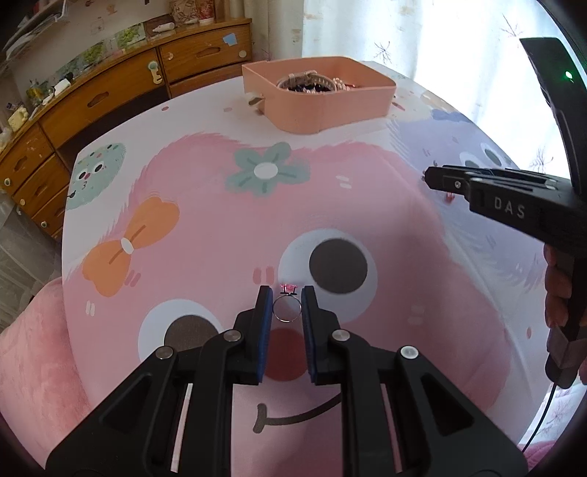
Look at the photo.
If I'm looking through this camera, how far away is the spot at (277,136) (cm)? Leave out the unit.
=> 22.5
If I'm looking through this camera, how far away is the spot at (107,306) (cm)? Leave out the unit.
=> 12.9
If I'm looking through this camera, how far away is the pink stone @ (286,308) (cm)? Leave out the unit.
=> 13.8
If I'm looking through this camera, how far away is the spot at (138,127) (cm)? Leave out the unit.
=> 25.0
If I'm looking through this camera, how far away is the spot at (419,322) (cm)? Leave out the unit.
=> 13.0
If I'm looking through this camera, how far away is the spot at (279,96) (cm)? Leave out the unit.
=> 19.7
